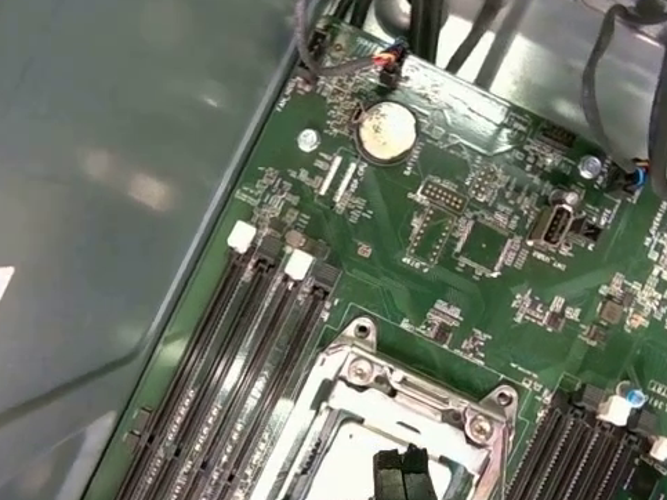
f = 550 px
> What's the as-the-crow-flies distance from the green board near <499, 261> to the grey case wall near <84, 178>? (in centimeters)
Around 13.9 centimeters.
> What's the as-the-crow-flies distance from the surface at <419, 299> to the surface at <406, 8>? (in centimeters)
Around 11.1 centimeters.
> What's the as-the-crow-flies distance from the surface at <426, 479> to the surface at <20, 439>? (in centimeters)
Around 9.5 centimeters.
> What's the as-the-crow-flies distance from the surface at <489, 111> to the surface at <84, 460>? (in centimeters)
Around 18.7 centimeters.
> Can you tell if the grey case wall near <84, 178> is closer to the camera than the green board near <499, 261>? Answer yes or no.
Yes.
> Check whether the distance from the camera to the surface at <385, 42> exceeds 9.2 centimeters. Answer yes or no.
Yes.
